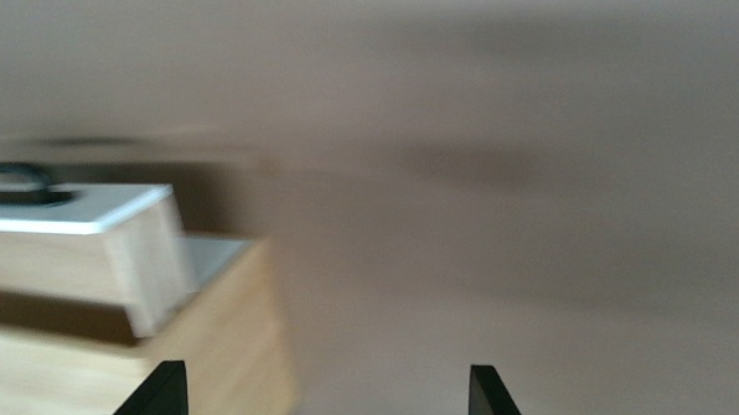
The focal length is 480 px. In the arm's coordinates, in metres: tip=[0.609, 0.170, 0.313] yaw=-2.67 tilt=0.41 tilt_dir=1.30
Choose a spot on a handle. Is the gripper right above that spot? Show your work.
Handle: pixel (42, 193)
Going straight down, the gripper lands at: (443, 131)
Gap right in the image: about -0.307 m
Gap up in the image: about -0.029 m
Image right, in the arm's axes = (cos(yaw), sin(yaw)) = (cos(-2.67), sin(-2.67)) = (-0.891, -0.454)
Image up, in the arm's axes = (-sin(yaw), cos(yaw)) = (0.454, -0.891)
Move = gap right * image right + gap up * image up = -0.307 * (-0.891, -0.454) + (-0.029) * (0.454, -0.891) = (0.260, 0.165) m
Goal = tip + move = (0.609, 0.170) + (0.260, 0.165) = (0.869, 0.335) m
Length of the move = sqrt(0.260^2 + 0.165^2) = 0.308 m
Lined up (within 0.02 m)? 0.308 >= 0.02, so no
